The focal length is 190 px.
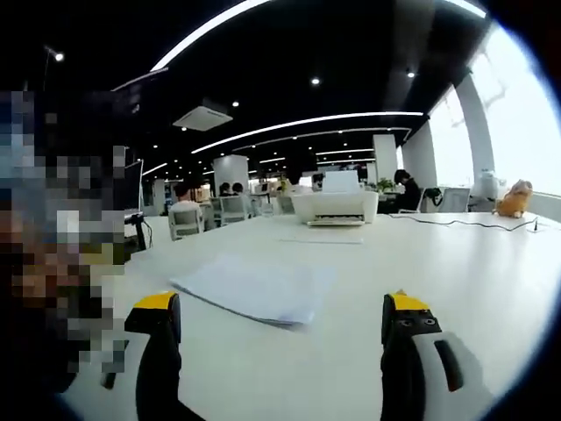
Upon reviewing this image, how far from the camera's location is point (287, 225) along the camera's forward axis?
0.922m

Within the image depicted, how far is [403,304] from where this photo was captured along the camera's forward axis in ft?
0.251

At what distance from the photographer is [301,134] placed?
5231 mm

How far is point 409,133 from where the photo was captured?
444.5 centimetres

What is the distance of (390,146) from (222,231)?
5793 millimetres

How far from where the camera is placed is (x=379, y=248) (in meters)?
0.463

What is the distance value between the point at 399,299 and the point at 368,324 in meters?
0.149

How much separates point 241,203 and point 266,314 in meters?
3.089

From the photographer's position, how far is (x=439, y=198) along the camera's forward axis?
2.286m

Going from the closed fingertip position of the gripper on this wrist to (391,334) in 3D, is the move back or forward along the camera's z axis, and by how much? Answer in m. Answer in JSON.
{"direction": "back", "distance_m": 0.066}

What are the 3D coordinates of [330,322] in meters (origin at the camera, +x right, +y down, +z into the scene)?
(0.066, 0.146, 0.210)

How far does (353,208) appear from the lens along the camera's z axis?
0.832 metres

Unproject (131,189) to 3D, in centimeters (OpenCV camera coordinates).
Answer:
(-70.4, -10.8, 65.0)

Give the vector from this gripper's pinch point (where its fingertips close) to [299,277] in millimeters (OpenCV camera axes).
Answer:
(25, 75, 229)

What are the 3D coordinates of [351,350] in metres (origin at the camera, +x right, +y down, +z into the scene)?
(0.078, 0.152, 0.151)

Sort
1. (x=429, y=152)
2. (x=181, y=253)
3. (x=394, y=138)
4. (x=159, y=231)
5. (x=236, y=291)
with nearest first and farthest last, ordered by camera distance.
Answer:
(x=236, y=291), (x=181, y=253), (x=159, y=231), (x=429, y=152), (x=394, y=138)

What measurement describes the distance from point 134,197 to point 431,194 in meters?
3.629

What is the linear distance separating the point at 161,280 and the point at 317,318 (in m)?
0.350

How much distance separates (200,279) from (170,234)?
2.035 meters

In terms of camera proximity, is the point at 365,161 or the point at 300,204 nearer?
the point at 300,204

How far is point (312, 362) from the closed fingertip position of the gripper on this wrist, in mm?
104

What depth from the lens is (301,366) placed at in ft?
0.461

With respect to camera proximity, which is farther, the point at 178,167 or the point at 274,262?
the point at 178,167

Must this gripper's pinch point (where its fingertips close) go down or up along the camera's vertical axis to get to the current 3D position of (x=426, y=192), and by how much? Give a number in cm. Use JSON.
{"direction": "up", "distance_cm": 39.8}

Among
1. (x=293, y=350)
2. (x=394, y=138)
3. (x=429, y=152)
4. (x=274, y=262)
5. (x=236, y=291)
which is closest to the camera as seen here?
(x=293, y=350)

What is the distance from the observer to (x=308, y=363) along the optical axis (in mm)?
144

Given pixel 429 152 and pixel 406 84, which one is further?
pixel 429 152
